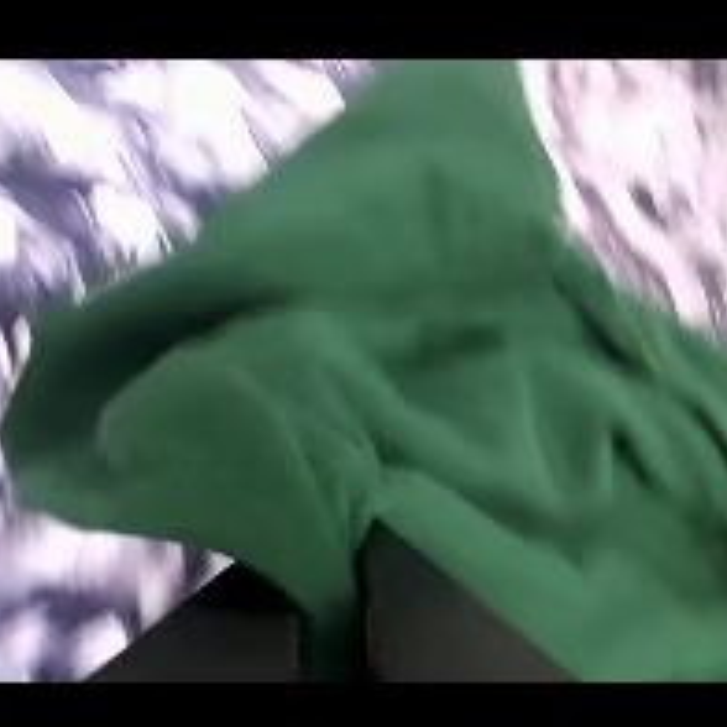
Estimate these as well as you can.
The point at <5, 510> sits 23.9 cm from the camera.
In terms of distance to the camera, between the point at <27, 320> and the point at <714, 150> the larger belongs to the point at <714, 150>.
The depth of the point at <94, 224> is 25.7 cm.
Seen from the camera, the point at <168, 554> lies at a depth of 26.5 cm.
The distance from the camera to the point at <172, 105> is 27.2 cm.
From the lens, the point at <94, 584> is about 25.2 cm away.
